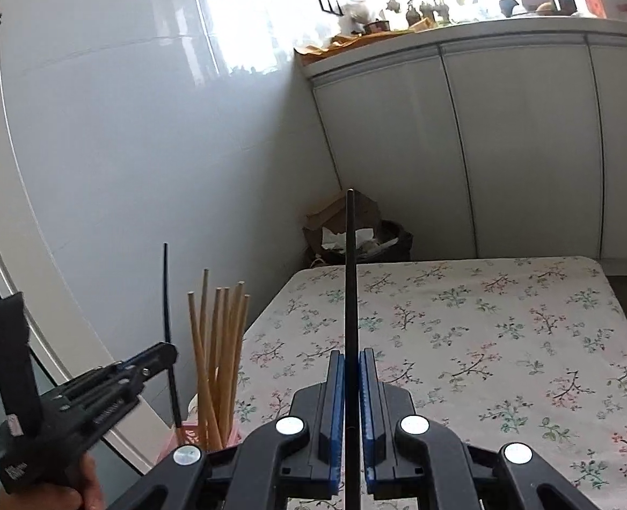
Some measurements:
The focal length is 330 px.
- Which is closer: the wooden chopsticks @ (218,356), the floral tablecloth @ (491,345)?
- The wooden chopsticks.
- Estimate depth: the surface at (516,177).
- 74.1 cm.
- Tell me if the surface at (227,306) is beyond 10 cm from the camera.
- Yes.
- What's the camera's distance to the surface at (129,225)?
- 48.3 cm.
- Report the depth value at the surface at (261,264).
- 74.4 cm.
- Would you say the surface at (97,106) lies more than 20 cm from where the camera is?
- Yes.
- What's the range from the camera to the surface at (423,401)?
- 31.7 cm.
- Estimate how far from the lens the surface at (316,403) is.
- 8.6 cm.
